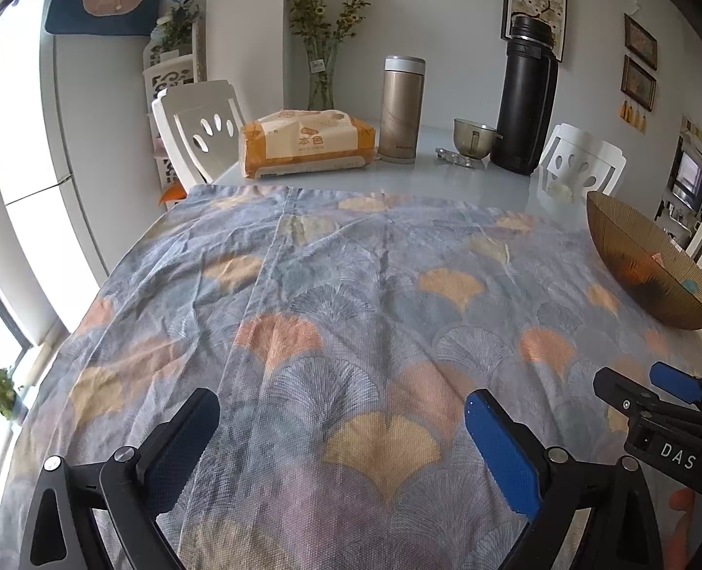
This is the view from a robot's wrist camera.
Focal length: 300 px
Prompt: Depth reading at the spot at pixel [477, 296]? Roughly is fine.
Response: 220 millimeters

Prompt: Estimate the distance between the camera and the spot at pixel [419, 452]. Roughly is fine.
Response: 126 millimeters

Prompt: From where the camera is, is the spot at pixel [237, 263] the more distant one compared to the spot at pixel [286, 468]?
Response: Yes

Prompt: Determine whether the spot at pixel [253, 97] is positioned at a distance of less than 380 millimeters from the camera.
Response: No

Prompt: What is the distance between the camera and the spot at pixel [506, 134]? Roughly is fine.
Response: 539 millimeters

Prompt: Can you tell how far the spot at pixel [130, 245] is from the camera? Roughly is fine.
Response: 840 millimeters

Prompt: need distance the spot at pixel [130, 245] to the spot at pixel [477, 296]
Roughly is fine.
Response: 1081 millimeters

